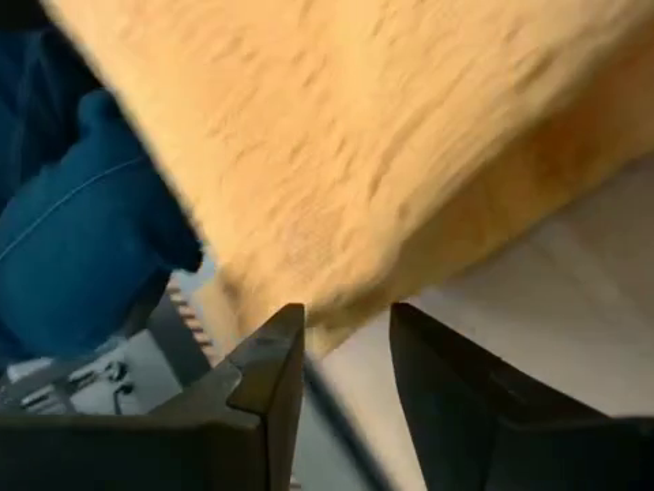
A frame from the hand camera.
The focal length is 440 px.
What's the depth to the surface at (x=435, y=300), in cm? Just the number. 11.2
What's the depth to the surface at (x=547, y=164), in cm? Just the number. 8.5
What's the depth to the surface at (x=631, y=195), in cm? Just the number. 7.8
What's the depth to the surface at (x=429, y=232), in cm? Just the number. 10.0
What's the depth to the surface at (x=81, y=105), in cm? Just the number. 42.7
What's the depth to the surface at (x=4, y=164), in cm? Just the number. 49.9
